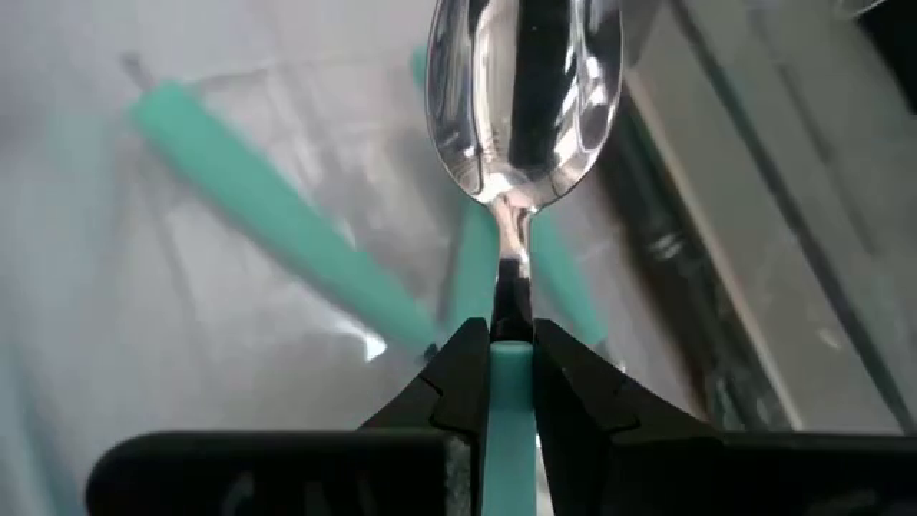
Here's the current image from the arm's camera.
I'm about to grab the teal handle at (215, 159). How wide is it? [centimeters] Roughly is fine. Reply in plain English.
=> The real-world width of the teal handle at (215, 159) is close to 2 cm.
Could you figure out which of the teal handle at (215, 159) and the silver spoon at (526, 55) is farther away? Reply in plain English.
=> Measured from the camera, the farther of the teal handle at (215, 159) and the silver spoon at (526, 55) is the teal handle.
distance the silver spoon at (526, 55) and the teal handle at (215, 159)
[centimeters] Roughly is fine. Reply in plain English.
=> A string stretched from the silver spoon at (526, 55) to the teal handle at (215, 159) would measure 11 cm.
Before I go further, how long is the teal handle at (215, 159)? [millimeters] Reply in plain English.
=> The estimate for the length of the teal handle at (215, 159) is 123 mm.
